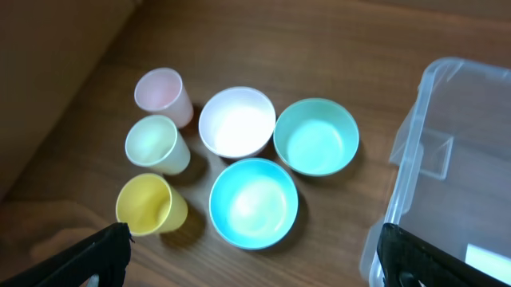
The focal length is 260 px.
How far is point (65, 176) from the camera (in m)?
0.456
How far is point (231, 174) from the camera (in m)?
0.378
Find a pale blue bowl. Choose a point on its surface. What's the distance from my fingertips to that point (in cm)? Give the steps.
Where the fingertips would meet: pixel (253, 235), depth ~ 9.5 cm
Pale blue bowl: pixel (316, 139), depth ~ 41.6 cm
Forward = object depth - fingertip depth = 41.6 - 9.5 = 32.1 cm
Right of the fingertips ~ 9.8 cm
Down from the fingertips ~ -4.2 cm
Straight-line distance = sqrt(forward**2 + right**2 + down**2) = sqrt(32.1**2 + 9.8**2 + (-4.2)**2) = 33.8 cm
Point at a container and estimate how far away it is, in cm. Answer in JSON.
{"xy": [449, 206], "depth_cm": 35.1}
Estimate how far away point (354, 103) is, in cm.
43.2
